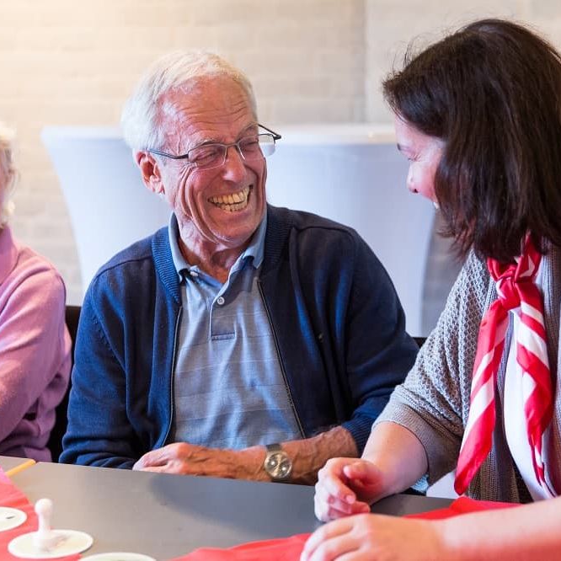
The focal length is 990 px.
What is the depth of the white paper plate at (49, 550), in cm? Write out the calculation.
Edge pixels: (8, 545), (92, 544)
Physical span ≈ 9.4 cm
Apparent span = √((92 - 8)² + (545 - 544)²) = 84 px
Distance from the camera = focal length · physical span / apparent span = 990 · 9.4 / 84 = 110.8 cm
